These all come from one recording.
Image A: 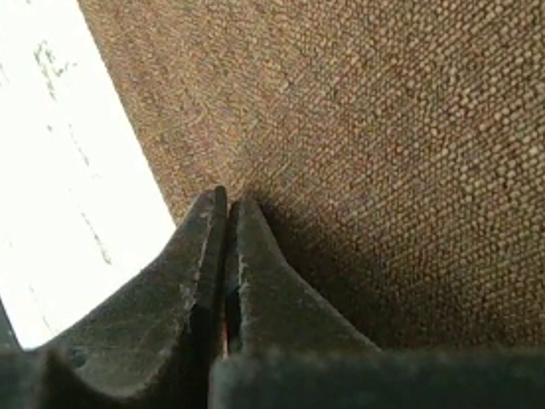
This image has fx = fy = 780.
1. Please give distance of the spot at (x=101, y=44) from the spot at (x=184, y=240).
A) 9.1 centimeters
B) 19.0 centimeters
A) 9.1 centimeters
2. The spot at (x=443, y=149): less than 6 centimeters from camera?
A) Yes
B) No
B) No
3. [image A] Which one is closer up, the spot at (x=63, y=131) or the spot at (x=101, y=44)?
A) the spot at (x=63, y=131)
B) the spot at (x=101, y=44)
B) the spot at (x=101, y=44)
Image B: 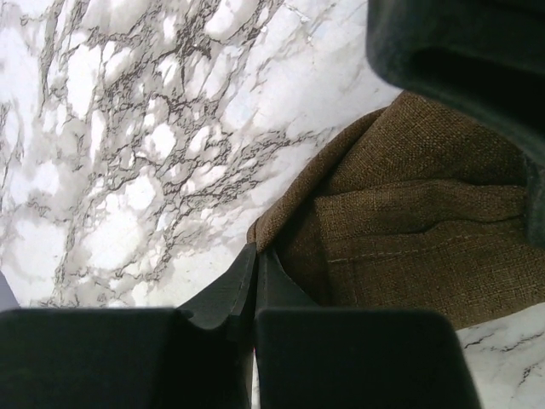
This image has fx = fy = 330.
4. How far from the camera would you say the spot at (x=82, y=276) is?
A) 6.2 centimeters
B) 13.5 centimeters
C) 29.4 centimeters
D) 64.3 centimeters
C) 29.4 centimeters
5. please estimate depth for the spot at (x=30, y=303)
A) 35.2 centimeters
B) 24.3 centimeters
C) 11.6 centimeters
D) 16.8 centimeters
A) 35.2 centimeters
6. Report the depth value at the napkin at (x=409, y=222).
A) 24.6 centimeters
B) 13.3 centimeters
B) 13.3 centimeters
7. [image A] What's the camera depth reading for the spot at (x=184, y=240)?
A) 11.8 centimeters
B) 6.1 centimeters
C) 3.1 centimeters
A) 11.8 centimeters
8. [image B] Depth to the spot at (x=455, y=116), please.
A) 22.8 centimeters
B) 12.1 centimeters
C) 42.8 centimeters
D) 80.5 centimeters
B) 12.1 centimeters
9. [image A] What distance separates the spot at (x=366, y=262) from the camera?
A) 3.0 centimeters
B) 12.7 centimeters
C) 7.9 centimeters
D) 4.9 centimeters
B) 12.7 centimeters
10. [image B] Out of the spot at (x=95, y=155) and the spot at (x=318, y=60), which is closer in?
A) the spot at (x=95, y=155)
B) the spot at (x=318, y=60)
B) the spot at (x=318, y=60)
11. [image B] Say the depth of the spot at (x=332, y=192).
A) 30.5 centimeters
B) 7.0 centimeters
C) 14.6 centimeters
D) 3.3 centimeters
C) 14.6 centimeters
